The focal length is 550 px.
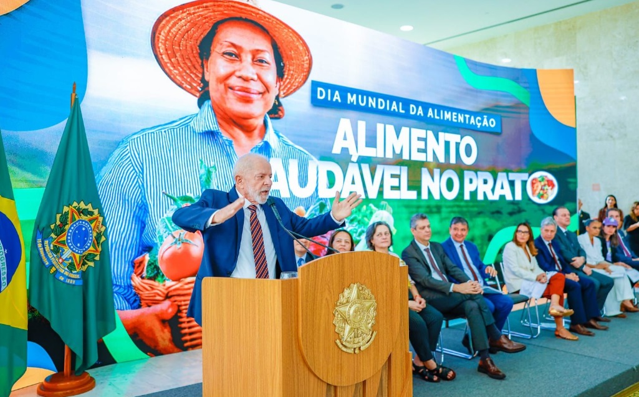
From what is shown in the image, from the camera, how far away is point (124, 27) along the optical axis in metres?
4.32

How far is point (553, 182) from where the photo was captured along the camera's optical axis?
7.62m

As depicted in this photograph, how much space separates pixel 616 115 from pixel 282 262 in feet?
30.9

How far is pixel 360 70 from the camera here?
587 cm

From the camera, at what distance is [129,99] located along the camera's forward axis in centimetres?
436

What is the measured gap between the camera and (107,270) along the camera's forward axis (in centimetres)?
375

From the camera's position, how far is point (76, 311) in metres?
3.51

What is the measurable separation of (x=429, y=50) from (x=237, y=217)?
450cm

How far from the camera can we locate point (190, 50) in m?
4.67

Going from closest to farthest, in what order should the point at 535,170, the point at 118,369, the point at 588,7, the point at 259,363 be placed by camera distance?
the point at 259,363
the point at 118,369
the point at 535,170
the point at 588,7

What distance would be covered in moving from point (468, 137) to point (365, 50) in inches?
73.9

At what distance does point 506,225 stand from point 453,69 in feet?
7.08

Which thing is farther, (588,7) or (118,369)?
(588,7)

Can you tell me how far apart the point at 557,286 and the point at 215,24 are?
4.02 meters

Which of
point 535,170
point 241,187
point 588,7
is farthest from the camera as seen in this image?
point 588,7

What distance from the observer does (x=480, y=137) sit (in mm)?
7027

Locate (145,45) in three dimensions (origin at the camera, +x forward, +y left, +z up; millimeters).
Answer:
(4434, 1411, 1239)

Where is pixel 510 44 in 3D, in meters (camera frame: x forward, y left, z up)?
(11.24, -3.94, 3.17)

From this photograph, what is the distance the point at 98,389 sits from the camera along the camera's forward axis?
3.60m

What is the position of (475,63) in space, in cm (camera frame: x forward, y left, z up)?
(702, -200, 173)

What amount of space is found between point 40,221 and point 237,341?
2215mm

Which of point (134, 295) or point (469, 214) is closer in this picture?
point (134, 295)

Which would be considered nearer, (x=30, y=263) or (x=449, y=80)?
(x=30, y=263)
